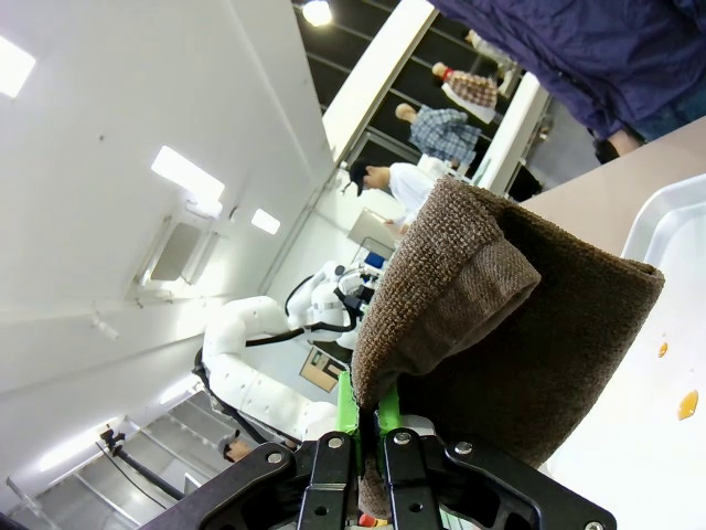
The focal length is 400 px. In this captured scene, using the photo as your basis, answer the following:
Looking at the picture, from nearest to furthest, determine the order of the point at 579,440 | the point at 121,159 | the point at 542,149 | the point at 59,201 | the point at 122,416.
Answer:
the point at 579,440
the point at 59,201
the point at 121,159
the point at 122,416
the point at 542,149

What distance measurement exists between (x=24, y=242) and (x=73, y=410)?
61.55 inches

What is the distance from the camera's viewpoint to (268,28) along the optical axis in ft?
8.445

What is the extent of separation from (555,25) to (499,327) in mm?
571

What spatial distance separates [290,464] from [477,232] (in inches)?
3.04

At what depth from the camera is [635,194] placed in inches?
18.41

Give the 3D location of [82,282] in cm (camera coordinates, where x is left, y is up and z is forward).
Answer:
(164.4, -5.1, 207.9)

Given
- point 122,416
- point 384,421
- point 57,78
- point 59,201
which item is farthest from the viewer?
point 122,416

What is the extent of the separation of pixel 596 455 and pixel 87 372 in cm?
310.5

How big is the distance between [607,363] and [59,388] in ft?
9.854

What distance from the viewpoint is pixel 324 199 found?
5.922 m

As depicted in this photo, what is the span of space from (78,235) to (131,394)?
77.87 inches

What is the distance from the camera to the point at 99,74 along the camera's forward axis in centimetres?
146.5

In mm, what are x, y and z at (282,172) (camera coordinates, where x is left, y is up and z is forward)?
(776, 1124, 4376)

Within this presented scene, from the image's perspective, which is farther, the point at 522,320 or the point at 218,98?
the point at 218,98

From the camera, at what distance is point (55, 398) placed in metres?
2.146

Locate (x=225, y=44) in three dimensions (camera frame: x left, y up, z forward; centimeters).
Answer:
(82.1, 147.9, 223.8)

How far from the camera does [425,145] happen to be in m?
3.798

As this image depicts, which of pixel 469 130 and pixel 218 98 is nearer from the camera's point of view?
pixel 218 98

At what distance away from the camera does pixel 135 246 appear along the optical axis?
8.124 ft

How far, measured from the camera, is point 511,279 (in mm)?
103

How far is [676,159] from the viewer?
385 millimetres
